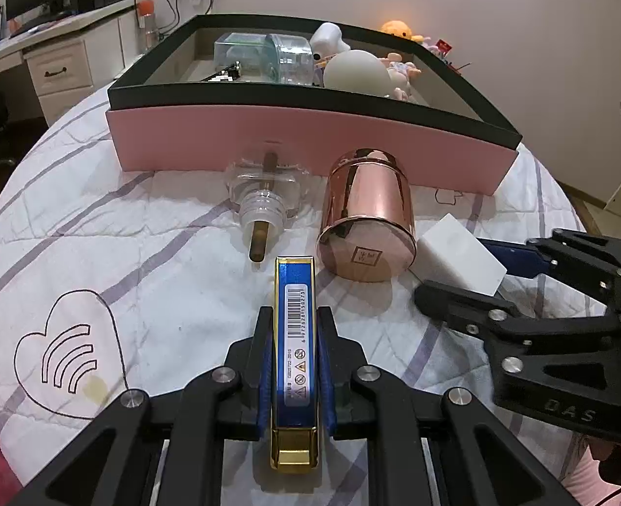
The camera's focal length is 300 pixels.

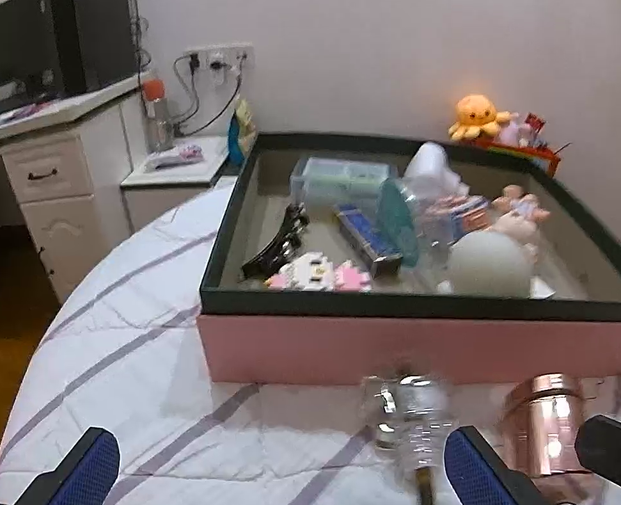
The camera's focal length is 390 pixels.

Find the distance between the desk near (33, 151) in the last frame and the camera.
The camera is 87.6 centimetres from the desk near (33, 151) in the last frame.
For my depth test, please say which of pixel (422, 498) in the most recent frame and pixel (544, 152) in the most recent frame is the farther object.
Pixel (544, 152) in the most recent frame is the farther one.
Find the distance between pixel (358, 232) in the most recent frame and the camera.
Looks like 28.3 centimetres.
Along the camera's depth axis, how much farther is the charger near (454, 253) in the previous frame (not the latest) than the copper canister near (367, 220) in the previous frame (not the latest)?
Estimated 2.2 centimetres.
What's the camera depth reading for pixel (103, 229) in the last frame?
Roughly 104.2 centimetres.
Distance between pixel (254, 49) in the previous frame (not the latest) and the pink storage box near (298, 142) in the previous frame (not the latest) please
Roughly 17.2 centimetres in a straight line.
